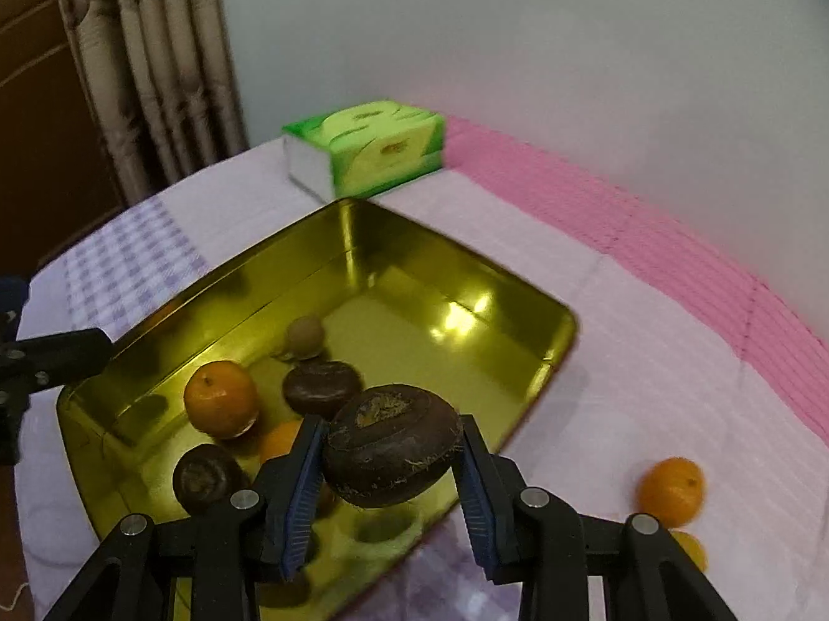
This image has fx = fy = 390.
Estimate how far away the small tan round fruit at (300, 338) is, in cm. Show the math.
Physical size ≈ 2.2 cm
Edges: (285, 338), (324, 338)
Apparent size = 324 - 285 = 39 px
Distance from the camera = focal length × physical size / apparent size = 390 × 2.2 / 39 = 22.0 cm
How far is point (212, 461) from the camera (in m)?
0.158
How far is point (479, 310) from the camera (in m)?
0.231
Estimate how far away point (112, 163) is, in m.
0.794
